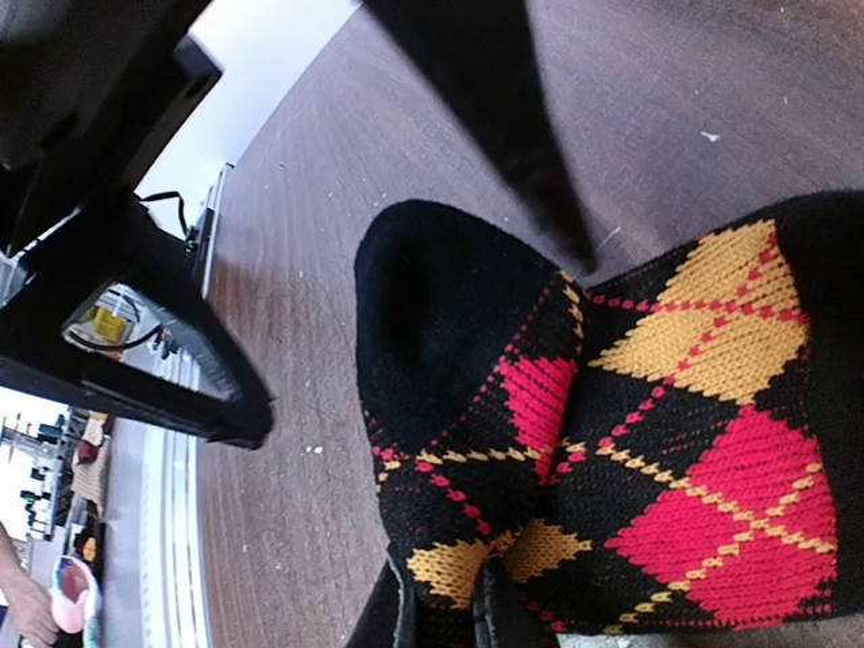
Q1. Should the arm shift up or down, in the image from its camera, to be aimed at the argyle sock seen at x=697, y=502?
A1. up

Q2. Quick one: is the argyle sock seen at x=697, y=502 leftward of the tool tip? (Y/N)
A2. N.

